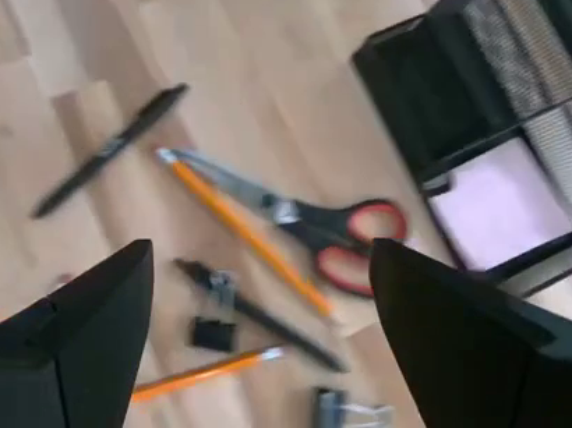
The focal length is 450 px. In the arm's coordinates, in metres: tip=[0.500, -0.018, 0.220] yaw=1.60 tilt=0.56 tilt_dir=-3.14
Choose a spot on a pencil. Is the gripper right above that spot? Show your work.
Pencil: at (200, 188)
Where the gripper would land: (235, 266)
Gap right in the image ≈ -0.025 m
Gap up in the image ≈ 0.055 m
Image right, in the arm's axes = (cos(yaw), sin(yaw)) = (cos(1.60), sin(1.60)) = (-0.029, 1.000)
Image up, in the arm's axes = (-sin(yaw), cos(yaw)) = (-1.000, -0.029)
Move = gap right * image right + gap up * image up = -0.025 * (-0.029, 1.000) + 0.055 * (-1.000, -0.029) = (-0.054, -0.027) m
Target = tip + move = (0.500, -0.018) + (-0.054, -0.027) = (0.446, -0.045) m
Distance to move = sqrt((-0.054)^2 + (-0.027)^2) = 0.060 m
Lined up (within 0.02 m)? 0.060 >= 0.02, so no
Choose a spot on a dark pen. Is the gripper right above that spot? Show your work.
Dark pen: at (169, 95)
Where the gripper would land: (235, 266)
Gap right in the image ≈ -0.049 m
Gap up in the image ≈ 0.124 m
Image right, in the arm's axes = (cos(yaw), sin(yaw)) = (cos(1.60), sin(1.60)) = (-0.029, 1.000)
Image up, in the arm's axes = (-sin(yaw), cos(yaw)) = (-1.000, -0.029)
Move = gap right * image right + gap up * image up = -0.049 * (-0.029, 1.000) + 0.124 * (-1.000, -0.029) = (-0.123, -0.053) m
Target = tip + move = (0.500, -0.018) + (-0.123, -0.053) = (0.377, -0.071) m
Distance to move = sqrt((-0.123)^2 + (-0.053)^2) = 0.134 m
Lined up (within 0.02 m)? 0.134 >= 0.02, so no
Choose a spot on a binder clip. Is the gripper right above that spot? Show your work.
Binder clip: at (212, 336)
Where the gripper would land: (235, 266)
Gap right in the image ≈ -0.015 m
Gap up in the image ≈ -0.048 m
Image right, in the arm's axes = (cos(yaw), sin(yaw)) = (cos(1.60), sin(1.60)) = (-0.029, 1.000)
Image up, in the arm's axes = (-sin(yaw), cos(yaw)) = (-1.000, -0.029)
Move = gap right * image right + gap up * image up = -0.015 * (-0.029, 1.000) + (-0.048) * (-1.000, -0.029) = (0.048, -0.014) m
Target = tip + move = (0.500, -0.018) + (0.048, -0.014) = (0.548, -0.032) m
Distance to move = sqrt(0.048^2 + (-0.014)^2) = 0.050 m
Lined up (within 0.02 m)? 0.050 >= 0.02, so no
